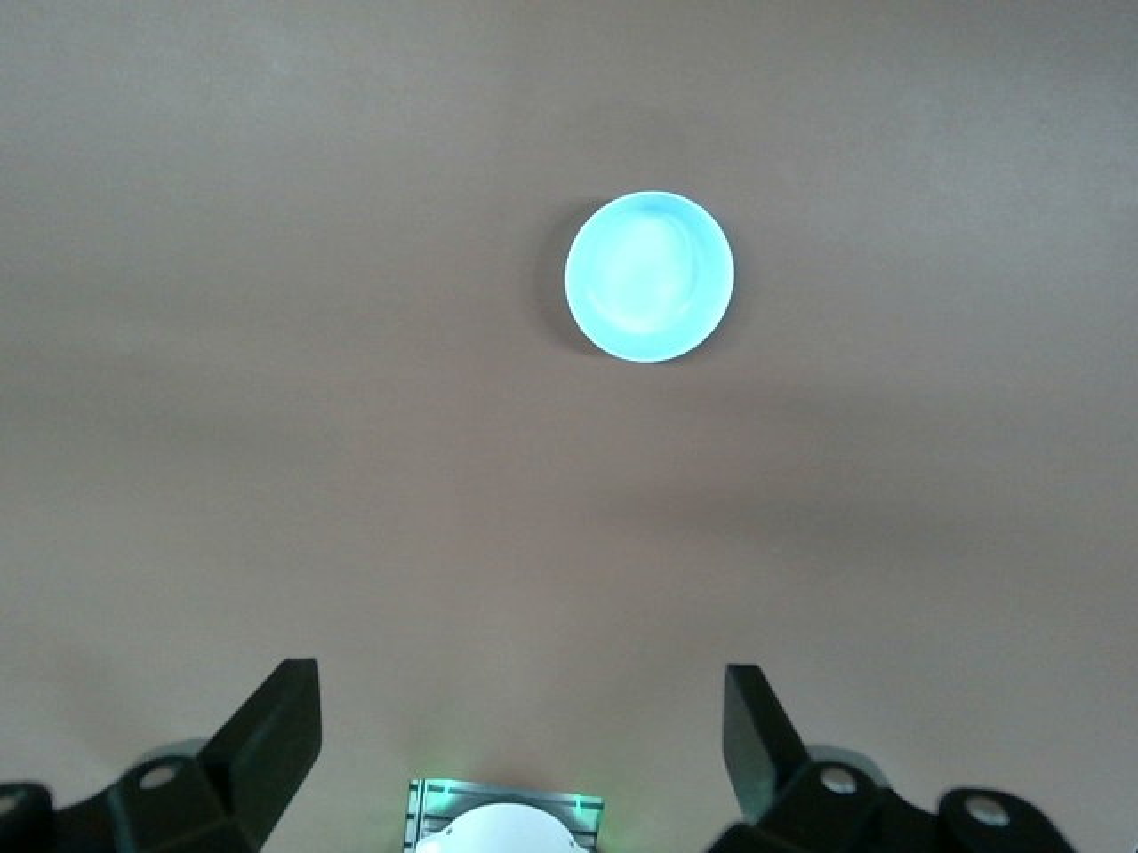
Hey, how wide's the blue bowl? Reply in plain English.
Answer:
In reality, the blue bowl is 0.123 meters wide.
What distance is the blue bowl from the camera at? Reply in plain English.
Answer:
The camera is separated from the blue bowl by 0.526 meters.
